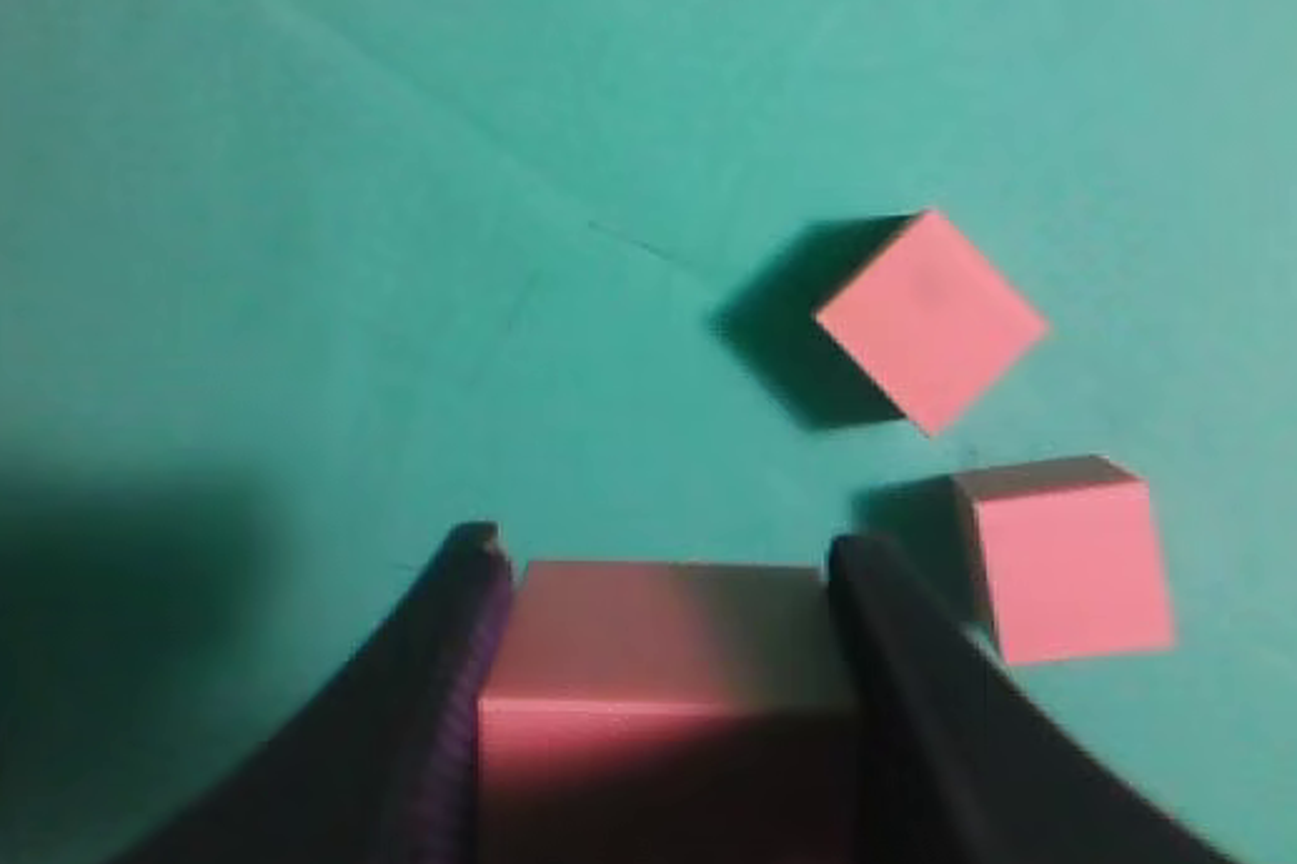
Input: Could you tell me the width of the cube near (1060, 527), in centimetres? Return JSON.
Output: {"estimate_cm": 3.1}
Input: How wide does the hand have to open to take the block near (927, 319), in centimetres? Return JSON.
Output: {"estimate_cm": 3.1}
